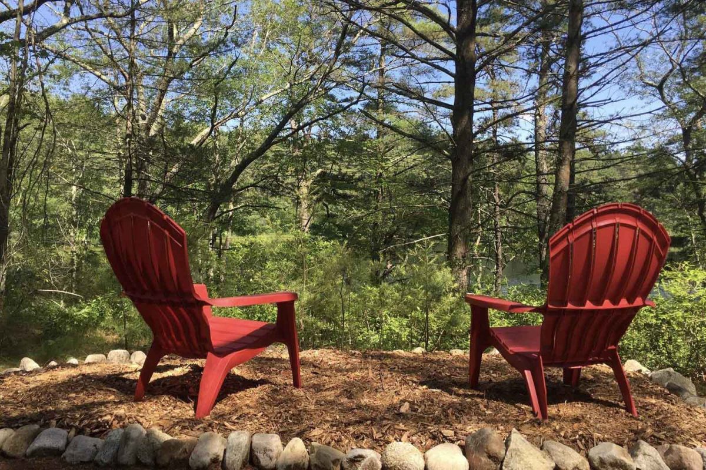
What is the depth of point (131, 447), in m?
2.01
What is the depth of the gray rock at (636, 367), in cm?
341.4
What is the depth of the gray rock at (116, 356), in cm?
356.8
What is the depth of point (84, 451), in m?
2.02
